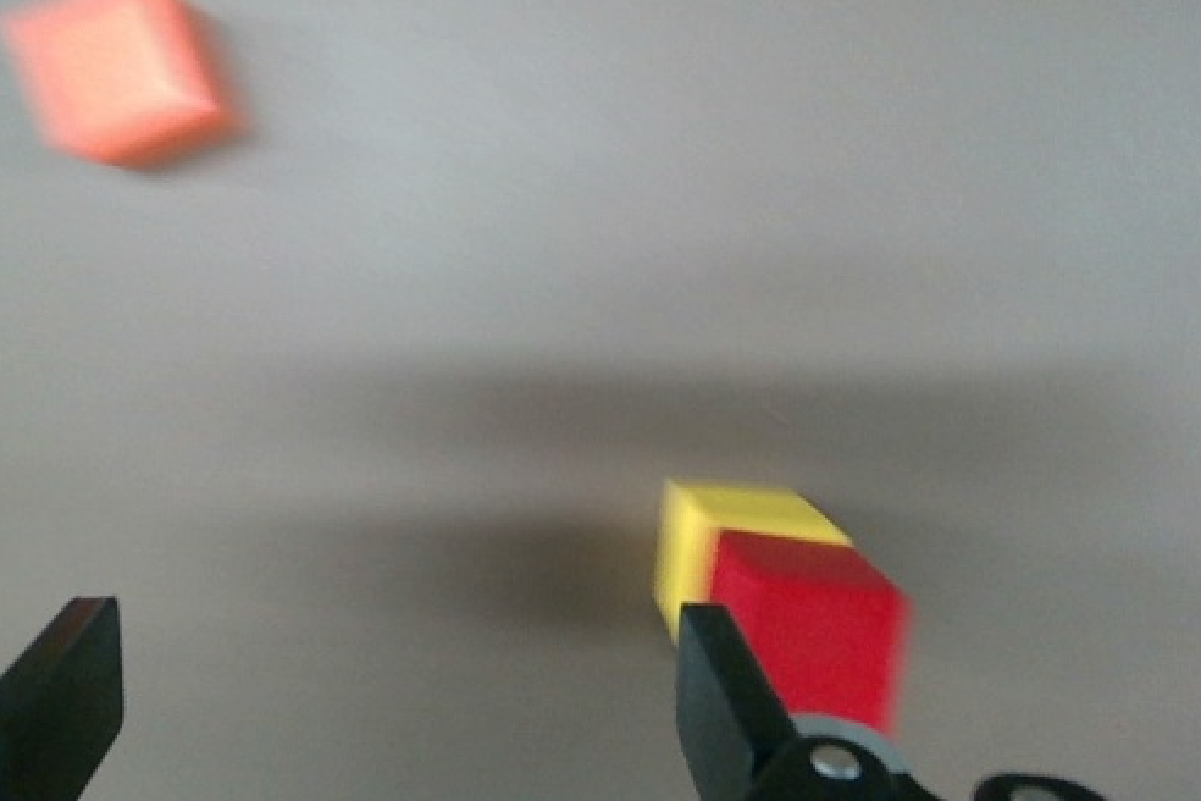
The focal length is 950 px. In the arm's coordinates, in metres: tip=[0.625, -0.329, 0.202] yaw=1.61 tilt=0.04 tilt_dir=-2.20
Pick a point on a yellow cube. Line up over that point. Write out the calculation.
Yellow cube: pixel (721, 518)
Where the gripper would land: (451, 389)
Gap right in the picture ≈ 0.096 m
Gap up in the picture ≈ -0.042 m
Picture right, in the arm's axes = (cos(yaw), sin(yaw)) = (cos(1.61), sin(1.61)) = (-0.039, 0.999)
Picture up, in the arm's axes = (-sin(yaw), cos(yaw)) = (-0.999, -0.039)
Move = gap right × picture right + gap up × picture up = 0.096 × (-0.039, 0.999) + (-0.042) × (-0.999, -0.039) = (0.038, 0.098) m
New position = tip + move = (0.625, -0.329) + (0.038, 0.098) = (0.663, -0.231) m
Distance to move = √(0.038² + 0.098²) = 0.105 m
Lined up before the move (within 0.02 m)? 0.105 ≥ 0.02, so no
